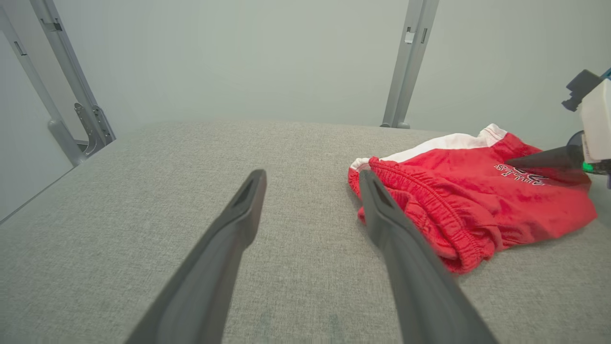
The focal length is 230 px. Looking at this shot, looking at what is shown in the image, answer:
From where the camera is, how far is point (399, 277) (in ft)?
0.226

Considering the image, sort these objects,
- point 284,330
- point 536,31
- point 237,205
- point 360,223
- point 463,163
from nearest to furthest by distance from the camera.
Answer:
point 237,205 → point 284,330 → point 360,223 → point 463,163 → point 536,31

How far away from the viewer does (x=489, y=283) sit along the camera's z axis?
182mm

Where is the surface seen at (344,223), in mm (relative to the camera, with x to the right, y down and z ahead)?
(39, 58, 228)

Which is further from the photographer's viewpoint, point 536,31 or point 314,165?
point 536,31

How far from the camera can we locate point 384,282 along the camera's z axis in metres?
0.184

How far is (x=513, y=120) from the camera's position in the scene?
2.201ft

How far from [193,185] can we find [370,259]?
0.208 metres

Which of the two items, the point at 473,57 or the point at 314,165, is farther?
the point at 473,57

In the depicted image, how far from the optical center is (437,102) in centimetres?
67.0

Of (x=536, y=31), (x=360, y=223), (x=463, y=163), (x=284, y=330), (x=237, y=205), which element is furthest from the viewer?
(x=536, y=31)

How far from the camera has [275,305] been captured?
0.171 metres

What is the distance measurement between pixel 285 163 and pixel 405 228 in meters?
0.237

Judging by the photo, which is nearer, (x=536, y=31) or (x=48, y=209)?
(x=48, y=209)

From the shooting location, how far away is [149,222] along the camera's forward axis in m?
0.228

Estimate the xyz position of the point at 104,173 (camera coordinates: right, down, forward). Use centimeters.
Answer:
(-26.7, 1.1, 29.7)

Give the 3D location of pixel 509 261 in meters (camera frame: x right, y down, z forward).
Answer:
(0.179, 0.085, 0.195)

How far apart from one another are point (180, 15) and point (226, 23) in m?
0.129

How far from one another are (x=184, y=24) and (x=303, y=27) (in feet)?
1.069

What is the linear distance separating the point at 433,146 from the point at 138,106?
0.890 metres

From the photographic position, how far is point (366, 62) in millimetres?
621

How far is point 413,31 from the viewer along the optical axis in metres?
0.569

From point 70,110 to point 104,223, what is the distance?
2.778 feet
